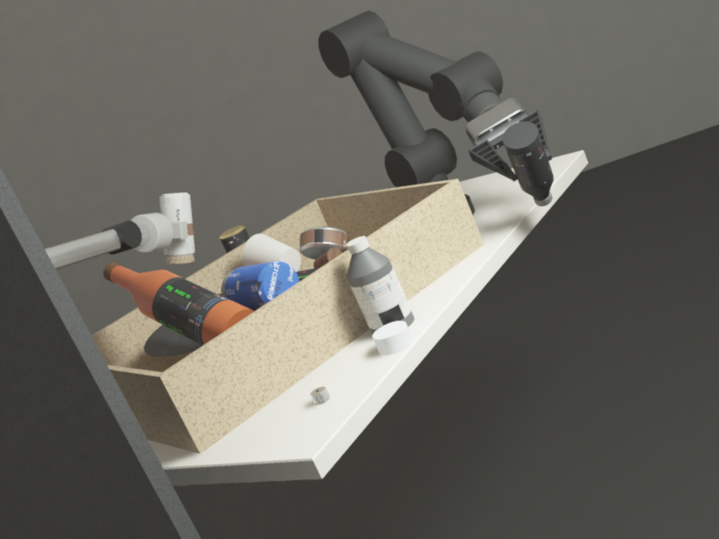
[request] Camera-to-bottle at (178,302) range?
[reply] 1.41 m
[request] Camera-to-can at (322,241) range?
[reply] 1.66 m
[request] Camera-to-gear at (320,395) range?
[reply] 1.28 m
